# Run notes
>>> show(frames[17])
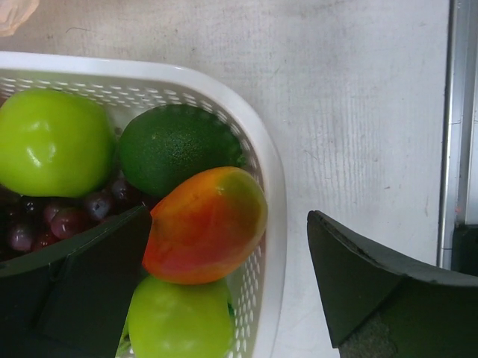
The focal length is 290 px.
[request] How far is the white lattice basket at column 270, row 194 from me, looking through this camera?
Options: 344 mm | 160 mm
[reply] 160 mm
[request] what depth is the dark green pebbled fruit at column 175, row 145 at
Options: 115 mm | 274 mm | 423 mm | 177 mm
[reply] 177 mm
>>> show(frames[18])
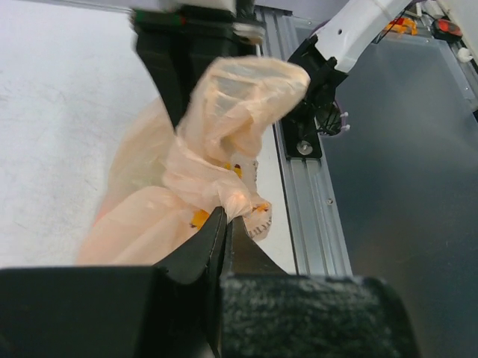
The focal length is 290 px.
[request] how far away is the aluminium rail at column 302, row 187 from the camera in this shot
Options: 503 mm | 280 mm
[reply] 503 mm
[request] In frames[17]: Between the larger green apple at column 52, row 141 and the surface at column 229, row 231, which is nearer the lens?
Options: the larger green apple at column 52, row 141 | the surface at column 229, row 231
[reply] the surface at column 229, row 231
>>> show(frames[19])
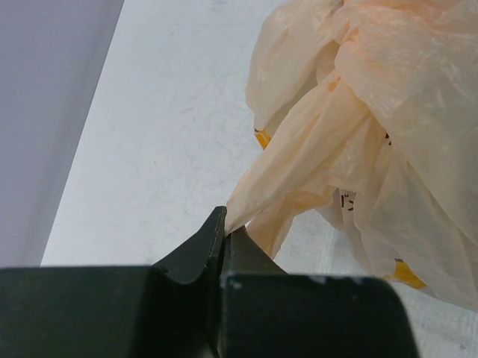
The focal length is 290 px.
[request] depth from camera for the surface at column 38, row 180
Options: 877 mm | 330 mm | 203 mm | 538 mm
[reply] 538 mm
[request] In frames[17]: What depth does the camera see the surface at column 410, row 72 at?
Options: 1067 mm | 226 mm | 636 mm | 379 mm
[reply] 226 mm
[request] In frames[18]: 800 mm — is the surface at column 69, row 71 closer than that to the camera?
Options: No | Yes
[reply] Yes
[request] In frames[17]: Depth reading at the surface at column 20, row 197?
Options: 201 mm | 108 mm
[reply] 201 mm
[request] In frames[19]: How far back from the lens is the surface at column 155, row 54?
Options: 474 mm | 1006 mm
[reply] 474 mm
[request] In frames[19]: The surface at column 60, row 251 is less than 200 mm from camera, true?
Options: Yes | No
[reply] No
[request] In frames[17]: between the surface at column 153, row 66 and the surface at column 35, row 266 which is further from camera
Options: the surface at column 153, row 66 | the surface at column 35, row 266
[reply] the surface at column 153, row 66
